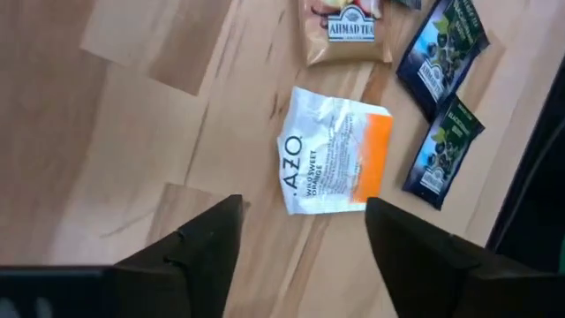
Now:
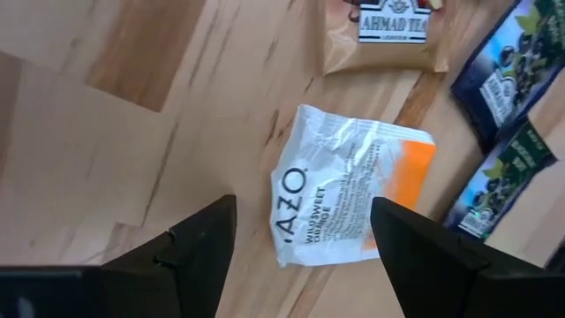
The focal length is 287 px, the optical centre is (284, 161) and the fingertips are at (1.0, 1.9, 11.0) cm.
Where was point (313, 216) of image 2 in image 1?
[309, 173]
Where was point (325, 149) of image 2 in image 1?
[313, 120]
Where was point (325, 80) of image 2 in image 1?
[308, 71]
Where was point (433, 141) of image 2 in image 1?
[390, 114]
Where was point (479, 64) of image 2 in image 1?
[414, 55]
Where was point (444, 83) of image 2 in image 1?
[391, 70]
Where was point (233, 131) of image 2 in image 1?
[248, 109]
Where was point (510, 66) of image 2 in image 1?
[435, 56]
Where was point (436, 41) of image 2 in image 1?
[381, 40]
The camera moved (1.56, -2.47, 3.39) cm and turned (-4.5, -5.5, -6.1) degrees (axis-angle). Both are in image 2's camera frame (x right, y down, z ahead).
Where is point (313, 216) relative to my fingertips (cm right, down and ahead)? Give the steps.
In image 1: (309, 173)
Lens distortion: small
Without the rotation = (309, 173) rotated by (4.5, 5.5, 6.1) degrees = (337, 155)
Disparity in y = 155 - 216 = -61 px
Pixels from centre = 155 - 161 = -6 px
Depth = (focal length · move down - pixels from centre · move ahead) / disparity = (287 · (-2.47) - (-6) · 3.39) / (-61) = (-708.89 - (-20.34)) / (-61) = -688.55 / (-61) = 11.3 cm
Right of the camera = (x - centre x) · depth / focal length = (313 - 284) · 11.3 / 287 = 1.1 cm
Down from the camera = (y - centre y) · depth / focal length = (216 - 161) · 11.3 / 287 = 2.2 cm
From the fingertips = (right, down, depth) - fingertips = (1.1, 2.2, 11.3) - (1.0, 1.9, 11.0) = (0.1, 0.3, 0.3) cm
Between the fingers? yes
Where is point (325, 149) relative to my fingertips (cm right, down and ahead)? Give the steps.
In image 1: (313, 120)
Lens distortion: small
Without the rotation = (313, 120) rotated by (4.5, 5.5, 6.1) degrees = (347, 101)
Disparity in y = 101 - 149 = -48 px
Pixels from centre = 101 - 161 = -60 px
Depth = (focal length · move down - pixels from centre · move ahead) / disparity = (287 · (-2.47) - (-60) · 3.39) / (-48) = (-708.89 - (-203.4)) / (-48) = -505.49 / (-48) = 10.5 cm
Right of the camera = (x - centre x) · depth / focal length = (325 - 284) · 10.5 / 287 = 1.5 cm
Down from the camera = (y - centre y) · depth / focal length = (149 - 161) · 10.5 / 287 = -0.4 cm
From the fingertips = (right, down, depth) - fingertips = (1.5, -0.4, 10.5) - (1.0, 1.9, 11.0) = (0.5, -2.3, -0.5) cm
Between the fingers? no
